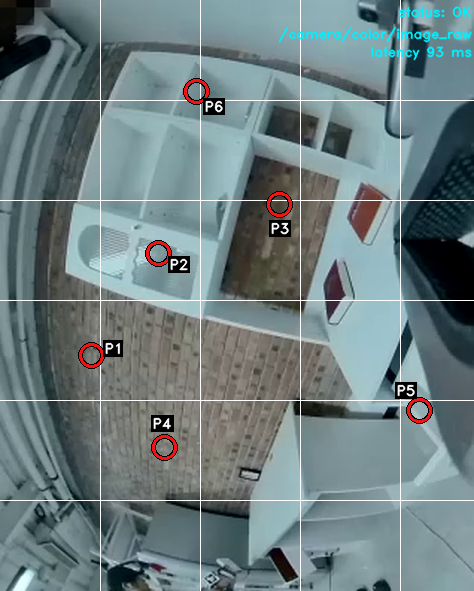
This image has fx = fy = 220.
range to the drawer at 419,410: 17.8 inches.
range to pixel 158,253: 31.9 inches.
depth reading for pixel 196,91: 27.5 inches.
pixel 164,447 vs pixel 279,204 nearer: Pixel 279,204.
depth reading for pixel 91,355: 53.7 inches.
